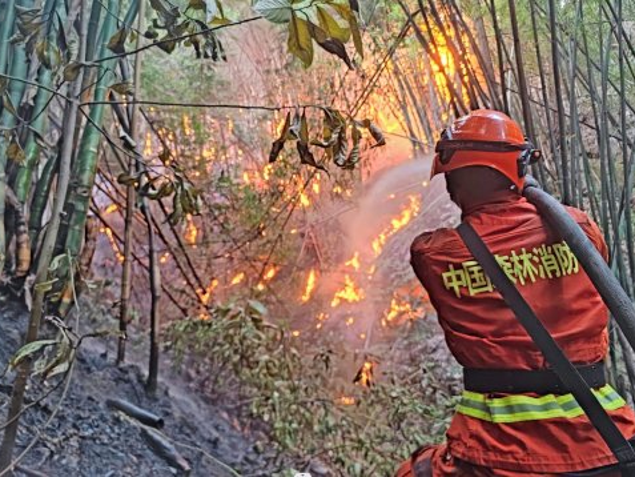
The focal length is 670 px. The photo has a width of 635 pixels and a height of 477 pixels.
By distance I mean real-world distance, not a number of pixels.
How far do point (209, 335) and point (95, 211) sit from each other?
88cm

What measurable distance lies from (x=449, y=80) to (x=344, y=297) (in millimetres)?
4184

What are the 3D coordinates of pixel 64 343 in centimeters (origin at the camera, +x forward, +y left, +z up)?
(138, 53, -22)

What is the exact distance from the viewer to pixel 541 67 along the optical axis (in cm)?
227

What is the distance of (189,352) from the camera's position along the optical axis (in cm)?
414

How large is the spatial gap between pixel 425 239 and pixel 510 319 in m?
0.27

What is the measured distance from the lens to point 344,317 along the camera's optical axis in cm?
609

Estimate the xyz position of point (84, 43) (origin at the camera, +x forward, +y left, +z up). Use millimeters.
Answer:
(1627, 574, 481)

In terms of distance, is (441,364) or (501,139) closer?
(501,139)

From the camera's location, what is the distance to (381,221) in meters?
7.19

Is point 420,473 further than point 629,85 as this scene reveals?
No

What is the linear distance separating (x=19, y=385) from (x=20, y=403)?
5cm

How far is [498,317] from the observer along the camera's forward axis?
1.48 meters

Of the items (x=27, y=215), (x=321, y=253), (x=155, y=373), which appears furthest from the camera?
(x=321, y=253)

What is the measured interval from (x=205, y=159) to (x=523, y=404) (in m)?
4.08

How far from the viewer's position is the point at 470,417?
1497mm

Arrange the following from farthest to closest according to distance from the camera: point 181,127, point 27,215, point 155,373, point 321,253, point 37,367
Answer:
point 321,253, point 181,127, point 155,373, point 27,215, point 37,367

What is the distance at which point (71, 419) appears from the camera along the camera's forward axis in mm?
2644

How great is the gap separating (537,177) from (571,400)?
1104 millimetres

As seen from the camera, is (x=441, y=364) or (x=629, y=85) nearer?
(x=629, y=85)

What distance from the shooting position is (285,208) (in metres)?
5.18

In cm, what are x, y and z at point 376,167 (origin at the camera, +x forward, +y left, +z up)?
(798, -70, 85)

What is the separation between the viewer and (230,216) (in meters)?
5.17
